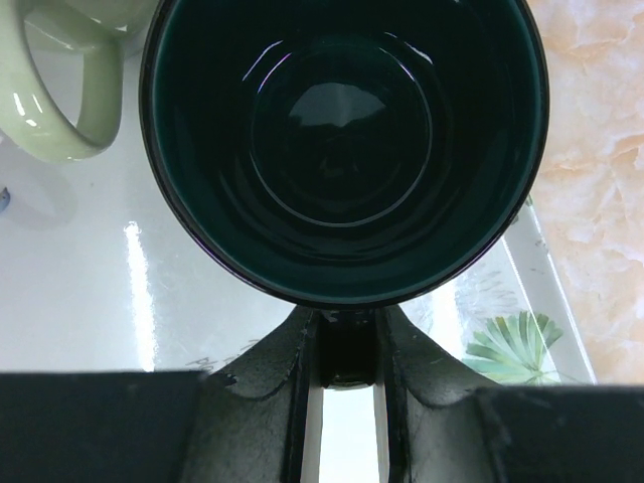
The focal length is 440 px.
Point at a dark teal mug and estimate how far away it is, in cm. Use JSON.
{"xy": [343, 115], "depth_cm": 13.5}
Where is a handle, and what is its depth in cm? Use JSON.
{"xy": [17, 101], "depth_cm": 9.9}
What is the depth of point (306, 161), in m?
0.136
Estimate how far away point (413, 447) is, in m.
0.078
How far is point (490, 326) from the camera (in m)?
0.214
